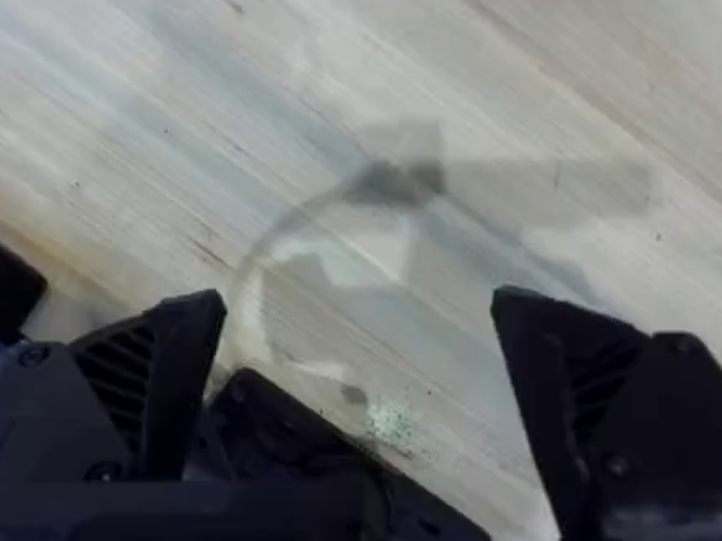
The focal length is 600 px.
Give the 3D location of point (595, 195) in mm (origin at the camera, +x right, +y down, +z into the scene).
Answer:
(133, -43, 338)

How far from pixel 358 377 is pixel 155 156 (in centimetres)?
17.9

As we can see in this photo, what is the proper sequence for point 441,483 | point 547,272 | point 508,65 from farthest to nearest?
point 441,483
point 547,272
point 508,65

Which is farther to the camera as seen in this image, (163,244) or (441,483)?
(441,483)

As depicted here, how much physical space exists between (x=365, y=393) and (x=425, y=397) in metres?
0.037

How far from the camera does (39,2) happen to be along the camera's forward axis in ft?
1.077

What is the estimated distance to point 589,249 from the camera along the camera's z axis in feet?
1.131

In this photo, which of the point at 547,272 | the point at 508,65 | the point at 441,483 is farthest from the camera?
the point at 441,483

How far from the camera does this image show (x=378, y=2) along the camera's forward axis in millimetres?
321

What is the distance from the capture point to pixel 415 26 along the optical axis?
0.323 m

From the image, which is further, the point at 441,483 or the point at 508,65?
the point at 441,483

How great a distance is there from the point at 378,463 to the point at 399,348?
0.077 metres

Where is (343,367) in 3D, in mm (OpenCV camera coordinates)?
(-11, 60, 367)

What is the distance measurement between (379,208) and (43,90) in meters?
0.206

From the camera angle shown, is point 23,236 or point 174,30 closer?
point 174,30

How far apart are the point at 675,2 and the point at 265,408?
0.323m

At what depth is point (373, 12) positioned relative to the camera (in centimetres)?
32.3

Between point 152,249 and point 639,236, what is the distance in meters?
0.285

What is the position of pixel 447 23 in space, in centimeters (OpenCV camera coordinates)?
(4.7, -13.5, 32.2)

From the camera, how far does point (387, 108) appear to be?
0.333 metres

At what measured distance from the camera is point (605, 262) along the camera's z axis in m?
0.346

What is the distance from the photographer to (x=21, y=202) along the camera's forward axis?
35.3 centimetres

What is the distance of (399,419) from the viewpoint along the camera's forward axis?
14.65 inches
